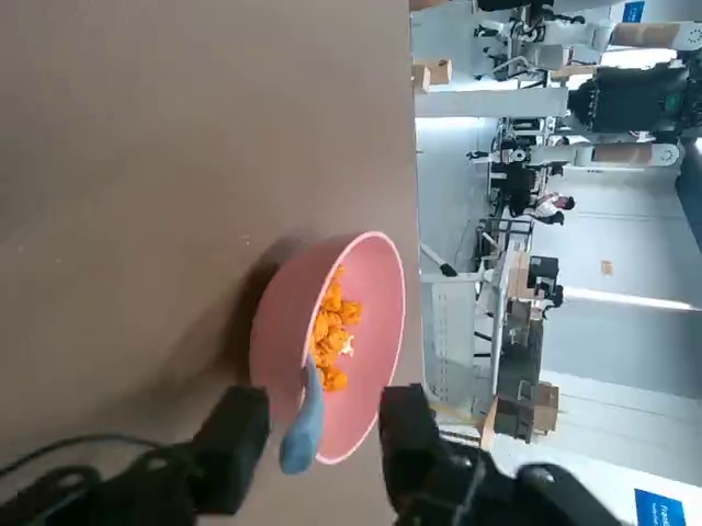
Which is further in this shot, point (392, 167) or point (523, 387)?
point (523, 387)

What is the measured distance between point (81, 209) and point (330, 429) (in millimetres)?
184

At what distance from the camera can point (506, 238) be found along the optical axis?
665.5cm

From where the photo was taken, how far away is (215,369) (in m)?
0.218

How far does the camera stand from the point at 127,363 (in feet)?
0.559

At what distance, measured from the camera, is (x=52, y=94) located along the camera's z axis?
0.133 metres

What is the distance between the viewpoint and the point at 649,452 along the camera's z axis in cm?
433.9

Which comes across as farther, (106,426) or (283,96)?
(283,96)

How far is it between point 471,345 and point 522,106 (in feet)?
4.922

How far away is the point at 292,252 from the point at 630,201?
8297 millimetres

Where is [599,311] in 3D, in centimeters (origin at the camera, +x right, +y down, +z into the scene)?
(353.1, 63.8, 607.3)

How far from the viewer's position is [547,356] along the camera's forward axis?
5614 mm

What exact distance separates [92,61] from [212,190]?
0.071 m

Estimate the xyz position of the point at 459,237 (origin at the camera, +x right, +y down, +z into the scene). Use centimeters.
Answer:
(128.0, -37.2, 519.8)

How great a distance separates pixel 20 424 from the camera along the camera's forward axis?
136 mm

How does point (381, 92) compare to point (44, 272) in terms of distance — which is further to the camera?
point (381, 92)

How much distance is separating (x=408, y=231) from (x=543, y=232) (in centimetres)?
737.3

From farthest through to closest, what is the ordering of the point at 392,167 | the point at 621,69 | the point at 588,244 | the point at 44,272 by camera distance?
1. the point at 588,244
2. the point at 621,69
3. the point at 392,167
4. the point at 44,272

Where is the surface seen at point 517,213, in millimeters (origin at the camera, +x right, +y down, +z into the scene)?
(2647, -887, 6886)

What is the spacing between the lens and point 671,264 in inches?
246.54

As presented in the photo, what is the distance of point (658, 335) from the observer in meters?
5.544

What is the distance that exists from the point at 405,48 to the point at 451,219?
4440 millimetres

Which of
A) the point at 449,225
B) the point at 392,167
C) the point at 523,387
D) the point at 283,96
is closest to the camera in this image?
the point at 283,96
